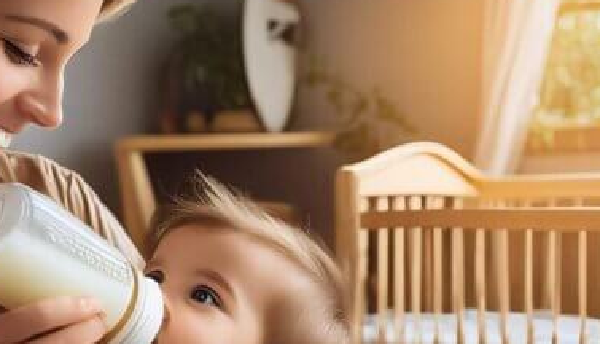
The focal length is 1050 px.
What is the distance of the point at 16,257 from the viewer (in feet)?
2.60

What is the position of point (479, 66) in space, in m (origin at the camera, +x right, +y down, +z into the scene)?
(0.56, -0.33, 3.38)

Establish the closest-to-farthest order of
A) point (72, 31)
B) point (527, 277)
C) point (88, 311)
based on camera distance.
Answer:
point (88, 311) → point (72, 31) → point (527, 277)

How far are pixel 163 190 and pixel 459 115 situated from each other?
1054mm

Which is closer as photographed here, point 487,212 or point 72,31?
point 72,31

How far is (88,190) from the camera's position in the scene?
4.40 ft

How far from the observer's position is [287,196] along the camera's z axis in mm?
3726

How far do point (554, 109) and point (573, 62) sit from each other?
0.48ft

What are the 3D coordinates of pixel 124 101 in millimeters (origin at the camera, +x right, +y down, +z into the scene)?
(-606, -246, 3598)

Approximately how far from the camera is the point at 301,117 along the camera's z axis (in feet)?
12.3

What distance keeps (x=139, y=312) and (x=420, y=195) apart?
75.8 inches

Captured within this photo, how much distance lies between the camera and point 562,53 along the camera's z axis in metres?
3.31

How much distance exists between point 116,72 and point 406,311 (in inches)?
49.4

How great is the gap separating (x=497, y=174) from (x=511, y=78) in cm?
28

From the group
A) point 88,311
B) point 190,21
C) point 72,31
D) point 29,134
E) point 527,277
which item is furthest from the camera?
point 190,21

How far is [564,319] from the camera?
270 cm

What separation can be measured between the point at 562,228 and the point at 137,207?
4.72 ft

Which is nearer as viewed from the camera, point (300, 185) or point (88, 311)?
point (88, 311)

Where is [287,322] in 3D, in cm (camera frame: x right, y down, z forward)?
(-1, 16, 110)

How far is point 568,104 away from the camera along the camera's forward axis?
3285 mm

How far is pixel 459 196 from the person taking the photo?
2942mm

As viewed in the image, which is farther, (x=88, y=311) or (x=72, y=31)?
(x=72, y=31)

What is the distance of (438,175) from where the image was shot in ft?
9.19
